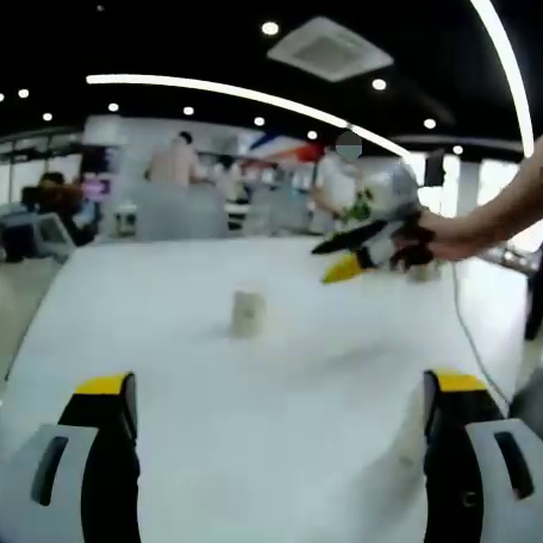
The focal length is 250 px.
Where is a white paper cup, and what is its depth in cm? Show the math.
Position in the image: (248, 312)
Edge pixels: (233, 313), (261, 316)
Span in the image = √((261 − 233)² + (316 − 313)²) = 28 px
Physical span ≈ 4.6 cm
Depth = focal length × physical span / span in the image = 250 × 4.6 / 28 = 41.1 cm
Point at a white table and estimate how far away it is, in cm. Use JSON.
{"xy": [164, 368], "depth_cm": 30.2}
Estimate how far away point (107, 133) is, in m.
3.567
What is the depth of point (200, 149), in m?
4.582
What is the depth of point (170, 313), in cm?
45.2
